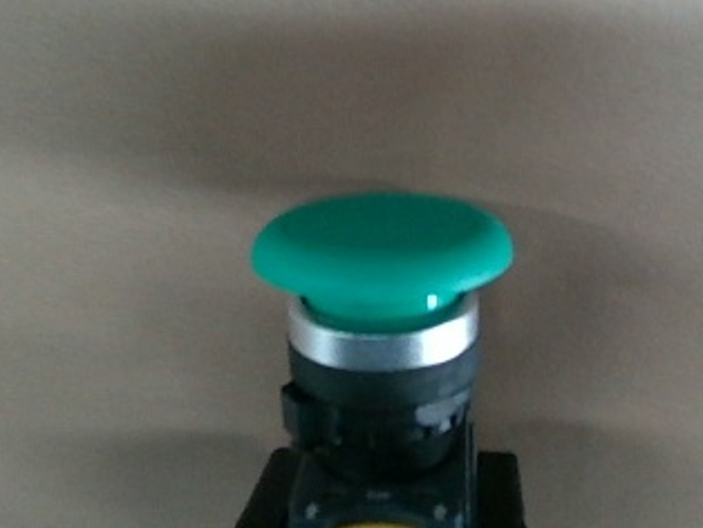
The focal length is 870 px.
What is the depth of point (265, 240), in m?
0.127
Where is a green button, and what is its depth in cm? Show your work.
Location: (383, 260)
Edges: (251, 261), (509, 261)
Span in pixels = 509 - 251 = 258 px
Real span ≈ 3.8 cm
Distance from the camera = focal length * real span / span in pixels = 870 * 3.8 / 258 = 12.8 cm
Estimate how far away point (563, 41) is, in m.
0.140
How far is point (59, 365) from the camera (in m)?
0.155
